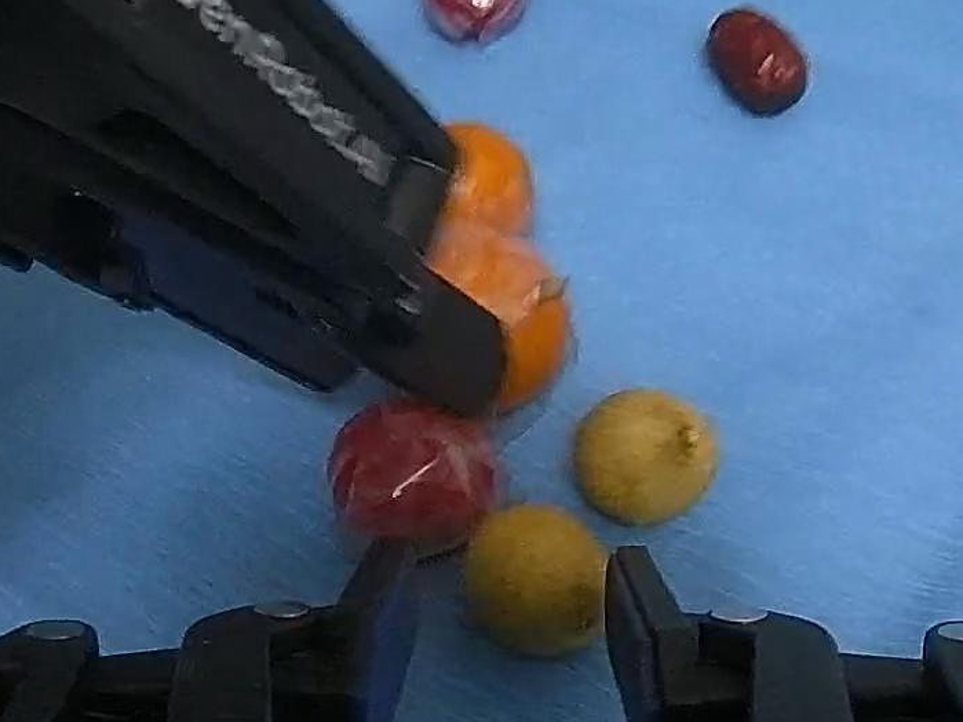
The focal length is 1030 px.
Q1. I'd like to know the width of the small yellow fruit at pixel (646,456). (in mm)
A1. 27 millimetres

